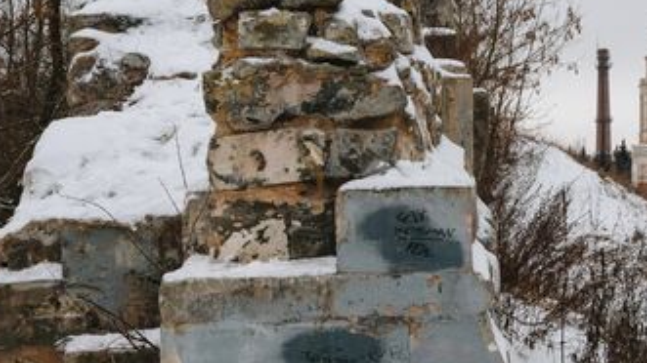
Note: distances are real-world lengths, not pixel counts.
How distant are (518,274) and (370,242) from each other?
603 centimetres

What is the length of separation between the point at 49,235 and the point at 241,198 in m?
1.42

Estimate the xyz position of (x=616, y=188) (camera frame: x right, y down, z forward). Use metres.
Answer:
(9.30, 0.20, 28.89)

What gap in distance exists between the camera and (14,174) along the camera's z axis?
8.83 metres

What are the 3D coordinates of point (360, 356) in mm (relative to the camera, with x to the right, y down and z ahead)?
(147, 694, 3677)

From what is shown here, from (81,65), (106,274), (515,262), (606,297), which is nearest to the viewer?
(106,274)

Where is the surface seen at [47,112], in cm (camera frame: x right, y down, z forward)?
(-264, -66, 937)

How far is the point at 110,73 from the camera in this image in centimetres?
579

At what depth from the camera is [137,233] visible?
15.5 feet

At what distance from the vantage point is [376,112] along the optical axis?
3.89 meters

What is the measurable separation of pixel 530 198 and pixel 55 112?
535cm

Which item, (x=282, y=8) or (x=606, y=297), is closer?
(x=282, y=8)

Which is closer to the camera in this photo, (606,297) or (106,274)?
(106,274)

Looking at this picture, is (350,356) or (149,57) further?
(149,57)

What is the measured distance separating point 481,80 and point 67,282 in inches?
278

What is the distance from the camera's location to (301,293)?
3.71m

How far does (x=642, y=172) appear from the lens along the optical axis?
62598 mm

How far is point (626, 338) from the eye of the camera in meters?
7.24

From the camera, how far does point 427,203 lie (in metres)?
3.68

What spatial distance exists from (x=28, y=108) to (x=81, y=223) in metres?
5.54

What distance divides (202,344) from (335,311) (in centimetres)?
54

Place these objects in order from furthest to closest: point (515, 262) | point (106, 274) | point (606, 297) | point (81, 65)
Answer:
1. point (515, 262)
2. point (606, 297)
3. point (81, 65)
4. point (106, 274)

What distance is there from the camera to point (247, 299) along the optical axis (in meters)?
3.73
